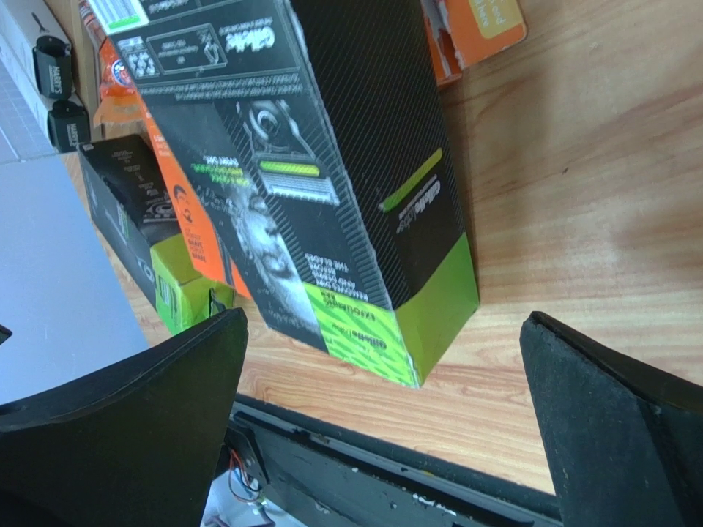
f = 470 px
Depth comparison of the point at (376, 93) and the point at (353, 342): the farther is the point at (353, 342).
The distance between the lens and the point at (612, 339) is 0.170 m.
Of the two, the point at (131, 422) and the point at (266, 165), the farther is the point at (266, 165).
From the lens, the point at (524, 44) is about 0.155 m away.
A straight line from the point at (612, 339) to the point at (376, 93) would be 0.124 m long.
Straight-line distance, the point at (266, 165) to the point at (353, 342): 0.082 m.
